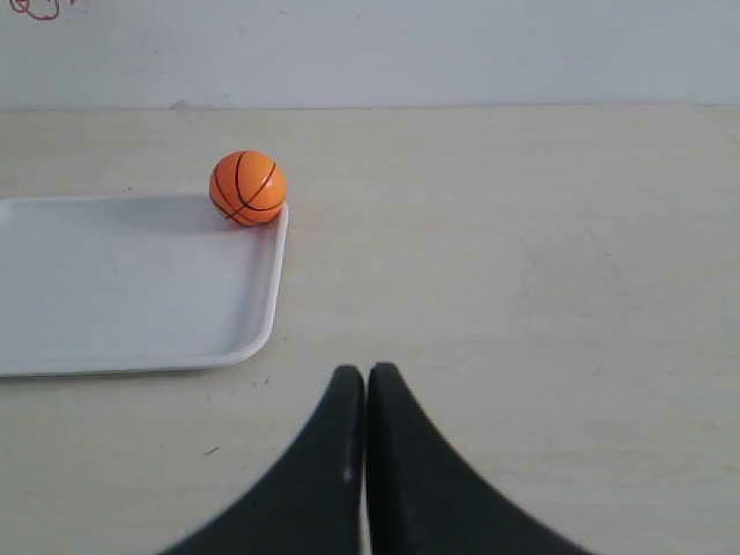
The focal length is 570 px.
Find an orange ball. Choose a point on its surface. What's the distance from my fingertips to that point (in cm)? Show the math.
Where the fingertips would meet: pixel (365, 405), depth ≈ 12.0 cm
Orange ball: pixel (248, 182), depth ≈ 42.3 cm
Forward = object depth - fingertip depth = 42.3 - 12.0 = 30.3 cm
Right of the fingertips ≈ -8.9 cm
Down from the fingertips ≈ -8.5 cm
Distance = √(forward² + right² + down²) = √(30.3² + (-8.9)² + (-8.5)²) = 32.7 cm
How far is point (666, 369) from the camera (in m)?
0.335
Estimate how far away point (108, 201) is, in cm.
49.8
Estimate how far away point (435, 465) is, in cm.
8.0
